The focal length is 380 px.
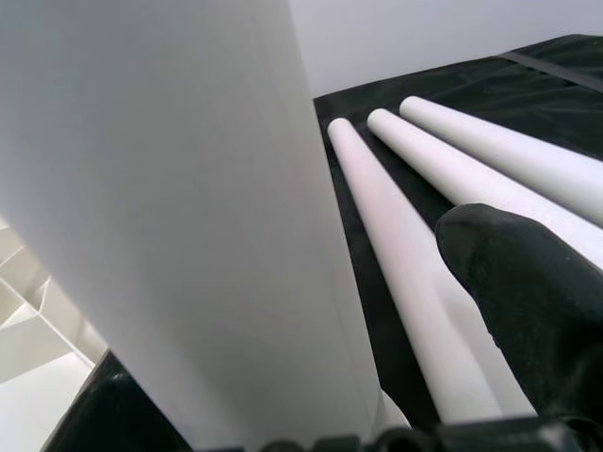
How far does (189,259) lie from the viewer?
0.06 meters

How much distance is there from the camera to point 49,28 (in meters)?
0.05

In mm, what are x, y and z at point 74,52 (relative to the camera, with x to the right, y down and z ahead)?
(-28, -21, 47)

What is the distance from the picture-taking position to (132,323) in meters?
0.06

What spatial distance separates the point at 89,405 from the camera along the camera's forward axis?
0.06 meters

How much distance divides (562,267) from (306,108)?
0.05 m

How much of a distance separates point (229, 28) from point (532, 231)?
2.63 inches

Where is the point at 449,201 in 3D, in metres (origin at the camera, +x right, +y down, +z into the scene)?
(0.104, -0.014, 0.269)

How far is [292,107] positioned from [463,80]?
560 millimetres

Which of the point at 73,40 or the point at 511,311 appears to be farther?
the point at 511,311

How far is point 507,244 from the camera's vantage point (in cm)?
7.4

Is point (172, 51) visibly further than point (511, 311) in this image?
No

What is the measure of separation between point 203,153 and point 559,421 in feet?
0.20

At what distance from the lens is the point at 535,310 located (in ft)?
0.22

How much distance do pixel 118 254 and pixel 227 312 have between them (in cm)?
1.9

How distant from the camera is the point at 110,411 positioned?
0.06 meters

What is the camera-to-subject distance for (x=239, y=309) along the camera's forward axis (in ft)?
0.21

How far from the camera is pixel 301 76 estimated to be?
72mm

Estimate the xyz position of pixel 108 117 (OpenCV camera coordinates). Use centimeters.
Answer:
(-2.6, -1.4, 5.1)

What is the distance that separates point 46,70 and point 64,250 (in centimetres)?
2.8
